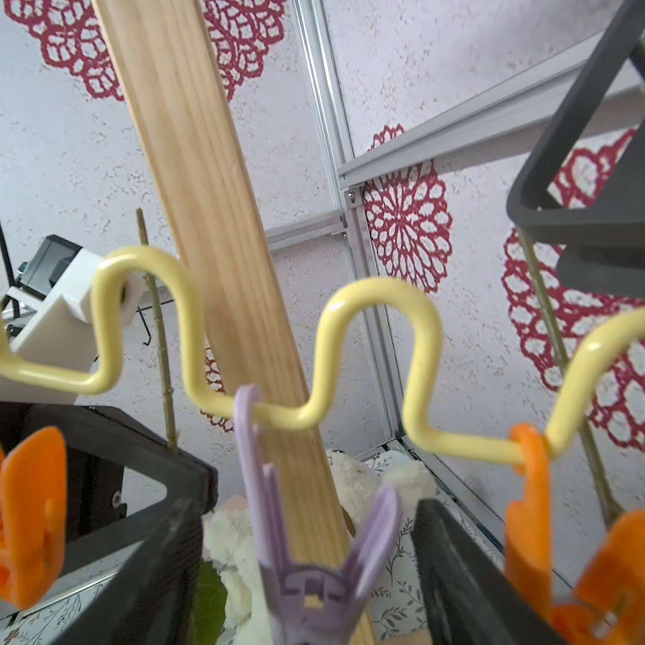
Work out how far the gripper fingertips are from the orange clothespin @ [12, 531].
Around 7.5 cm.
